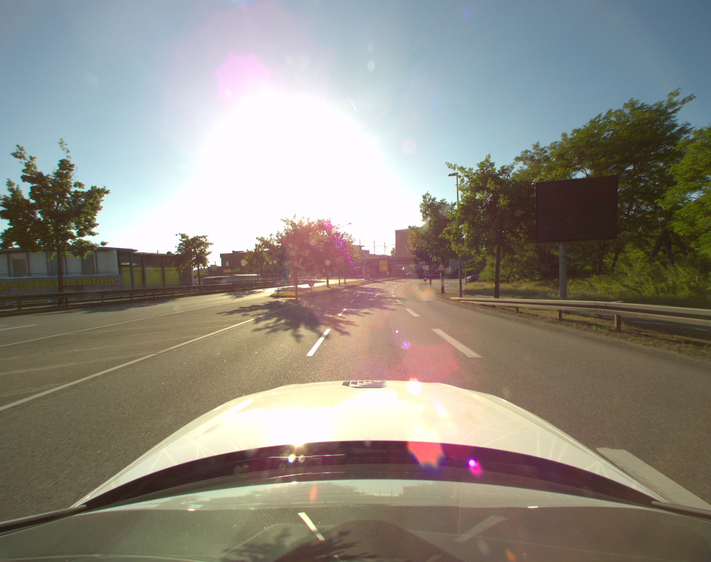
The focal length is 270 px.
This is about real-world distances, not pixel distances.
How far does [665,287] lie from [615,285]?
1.96m

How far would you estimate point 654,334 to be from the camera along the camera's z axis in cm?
619

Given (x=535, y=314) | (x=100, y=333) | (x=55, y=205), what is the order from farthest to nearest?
(x=55, y=205) > (x=535, y=314) > (x=100, y=333)

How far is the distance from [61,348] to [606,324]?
14.0m

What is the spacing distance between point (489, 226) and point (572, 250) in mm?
16573

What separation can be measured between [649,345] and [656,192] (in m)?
21.1

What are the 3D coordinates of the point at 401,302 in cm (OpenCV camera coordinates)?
(277, 151, 1789)

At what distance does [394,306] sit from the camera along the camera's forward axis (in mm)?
15104

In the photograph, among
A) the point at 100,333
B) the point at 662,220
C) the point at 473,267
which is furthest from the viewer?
the point at 473,267

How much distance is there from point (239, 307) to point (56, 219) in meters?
9.78

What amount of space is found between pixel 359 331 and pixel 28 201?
19356mm

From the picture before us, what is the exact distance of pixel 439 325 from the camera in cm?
878

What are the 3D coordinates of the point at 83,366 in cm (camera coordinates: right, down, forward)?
(-500, 155, 481)

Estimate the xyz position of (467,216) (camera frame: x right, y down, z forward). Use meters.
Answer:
(4.98, -2.90, 12.41)

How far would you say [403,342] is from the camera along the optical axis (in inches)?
256

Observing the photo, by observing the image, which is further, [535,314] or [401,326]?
[535,314]

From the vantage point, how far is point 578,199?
907 centimetres

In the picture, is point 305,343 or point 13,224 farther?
point 13,224

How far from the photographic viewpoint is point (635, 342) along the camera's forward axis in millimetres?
5589

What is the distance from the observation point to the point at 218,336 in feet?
23.9

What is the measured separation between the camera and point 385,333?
25.5 feet

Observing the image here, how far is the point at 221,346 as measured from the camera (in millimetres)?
6269

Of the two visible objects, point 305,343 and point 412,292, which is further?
point 412,292
